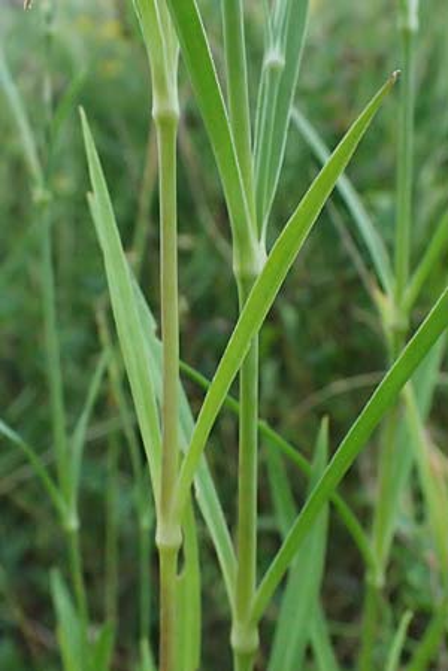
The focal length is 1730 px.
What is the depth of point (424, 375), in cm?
38.8
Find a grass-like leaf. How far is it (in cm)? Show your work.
Location: (271, 287)
Endpoints: (178, 507), (393, 75)
Size in the image = √((393 − 178)² + (507 − 75)²) = 483 px
Actual size ≈ 7.7 cm
Depth = focal length × actual size / size in the image = 1730 × 7.7 / 483 = 27.6 cm
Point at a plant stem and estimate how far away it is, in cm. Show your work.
Location: (54, 355)
Endpoints: (45, 206), (66, 498)
Size in the image = √((66 − 45)² + (498 − 206)²) = 293 px
Actual size ≈ 6.5 cm
Depth = focal length × actual size / size in the image = 1730 × 6.5 / 293 = 38.4 cm
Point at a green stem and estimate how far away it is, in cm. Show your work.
Location: (405, 157)
Endpoints: (399, 306), (408, 2)
Size in the image = √((408 − 399)² + (306 − 2)²) = 304 px
Actual size ≈ 6.1 cm
Depth = focal length × actual size / size in the image = 1730 × 6.1 / 304 = 34.7 cm
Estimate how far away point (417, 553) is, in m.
0.449
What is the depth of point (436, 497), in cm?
35.9
